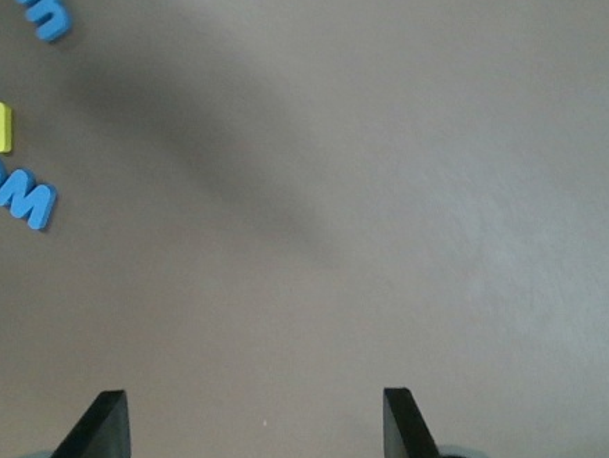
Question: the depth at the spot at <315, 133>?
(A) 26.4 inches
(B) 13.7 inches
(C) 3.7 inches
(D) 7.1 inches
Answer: B

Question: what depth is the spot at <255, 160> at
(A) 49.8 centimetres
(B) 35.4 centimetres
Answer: B

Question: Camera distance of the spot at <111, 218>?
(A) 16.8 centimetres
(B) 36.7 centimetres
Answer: B

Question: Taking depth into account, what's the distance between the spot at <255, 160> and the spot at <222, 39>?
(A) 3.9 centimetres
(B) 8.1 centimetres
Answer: B

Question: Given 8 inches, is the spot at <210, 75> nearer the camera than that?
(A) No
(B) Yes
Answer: A

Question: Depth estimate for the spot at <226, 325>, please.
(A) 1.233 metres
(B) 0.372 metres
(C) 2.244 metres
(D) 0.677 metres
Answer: B

